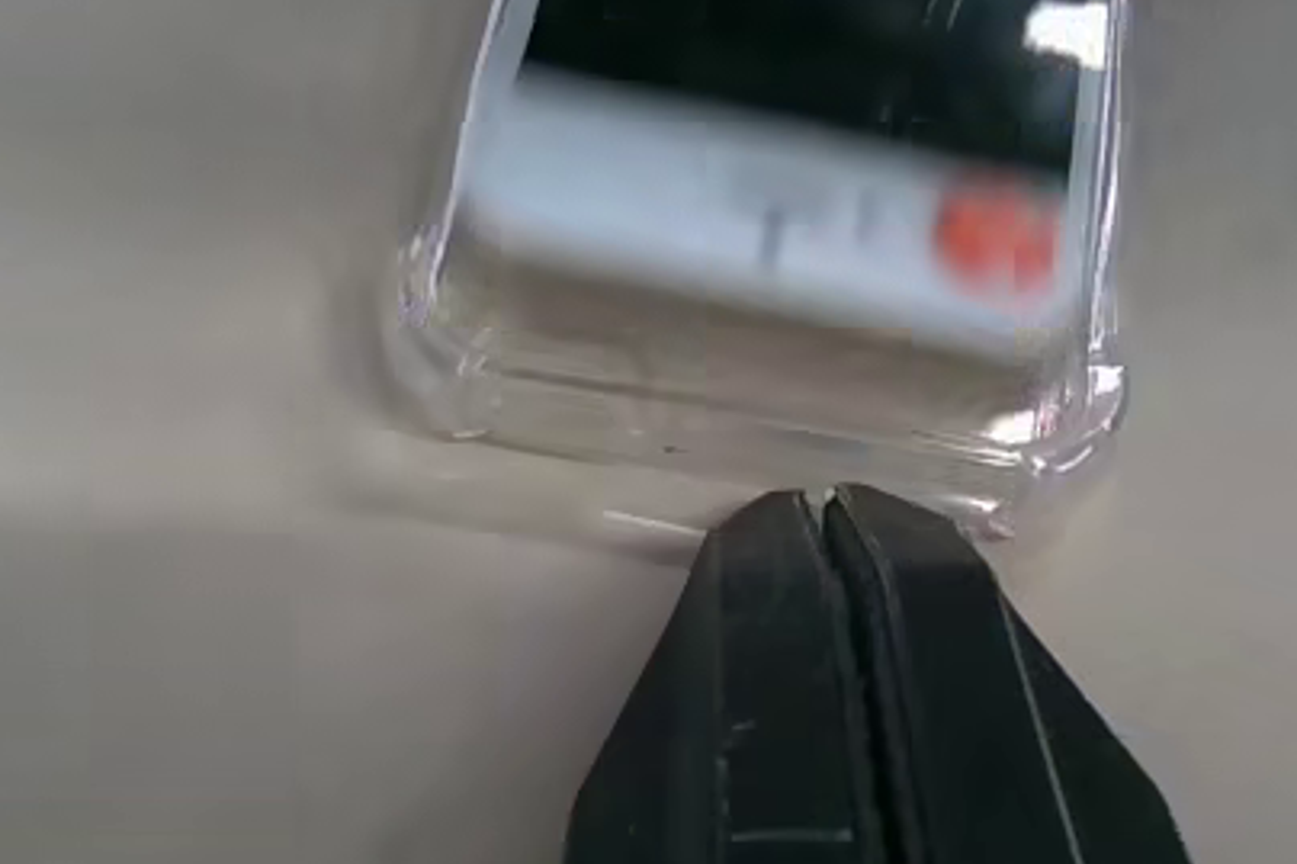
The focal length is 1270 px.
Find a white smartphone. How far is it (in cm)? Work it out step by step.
Position in the image: (804, 62)
Opposite edges: (497, 7), (1119, 36)
Size in pixels = √((1119 - 497)² + (36 - 7)²) = 623 px
Real size ≈ 5.5 cm
Depth = focal length × real size / size in pixels = 1270 × 5.5 / 623 = 11.2 cm
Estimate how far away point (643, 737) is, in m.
0.07
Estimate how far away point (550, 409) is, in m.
0.10
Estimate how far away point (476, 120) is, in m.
0.10
